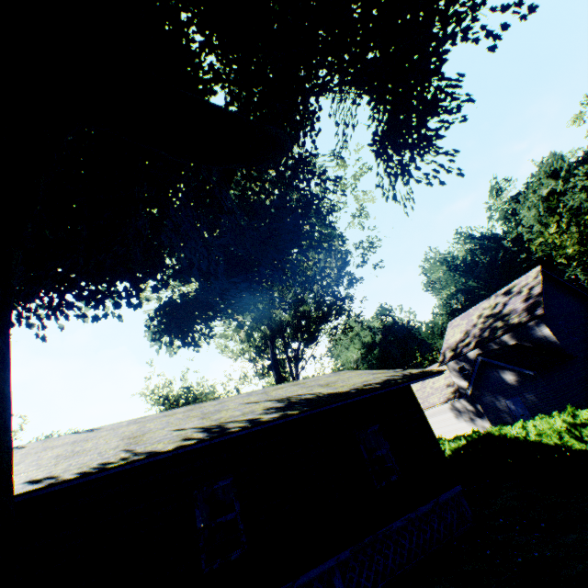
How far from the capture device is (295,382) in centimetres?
1452

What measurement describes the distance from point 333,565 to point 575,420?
9.77 meters

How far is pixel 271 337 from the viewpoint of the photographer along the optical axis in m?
23.9

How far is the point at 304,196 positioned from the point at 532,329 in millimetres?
22602

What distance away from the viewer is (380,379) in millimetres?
10727

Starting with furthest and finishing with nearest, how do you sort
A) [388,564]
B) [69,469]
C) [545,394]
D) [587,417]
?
[545,394] > [587,417] > [388,564] > [69,469]

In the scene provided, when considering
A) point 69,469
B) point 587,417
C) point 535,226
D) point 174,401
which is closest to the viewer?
point 69,469

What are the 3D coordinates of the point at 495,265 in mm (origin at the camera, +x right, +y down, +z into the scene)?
(42292, -6069, 61656)

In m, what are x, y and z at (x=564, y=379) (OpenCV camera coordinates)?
(18.48, 5.87, 20.08)

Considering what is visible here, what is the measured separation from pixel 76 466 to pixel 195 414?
4142 mm

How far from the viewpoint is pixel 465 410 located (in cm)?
2944

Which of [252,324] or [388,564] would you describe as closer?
[388,564]

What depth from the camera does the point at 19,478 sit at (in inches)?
245

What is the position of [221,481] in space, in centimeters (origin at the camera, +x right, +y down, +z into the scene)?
(-184, 480, 751)

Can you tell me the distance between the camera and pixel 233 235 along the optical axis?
8203mm

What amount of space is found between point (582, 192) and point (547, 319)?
143ft

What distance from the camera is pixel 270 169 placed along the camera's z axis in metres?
13.2

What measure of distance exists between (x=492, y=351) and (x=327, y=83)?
22820mm

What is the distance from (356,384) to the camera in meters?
10.6

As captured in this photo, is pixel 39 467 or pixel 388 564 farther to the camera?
pixel 388 564

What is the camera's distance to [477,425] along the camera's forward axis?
28469mm

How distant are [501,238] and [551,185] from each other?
12.3m

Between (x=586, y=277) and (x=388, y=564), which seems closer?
(x=388, y=564)
